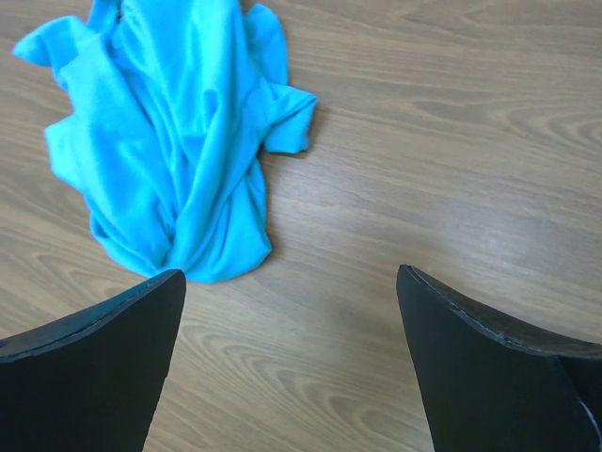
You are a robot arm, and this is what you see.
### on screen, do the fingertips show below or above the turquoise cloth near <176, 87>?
Below.

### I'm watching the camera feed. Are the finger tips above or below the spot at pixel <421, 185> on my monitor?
Below.

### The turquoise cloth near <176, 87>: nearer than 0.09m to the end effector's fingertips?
Nope.

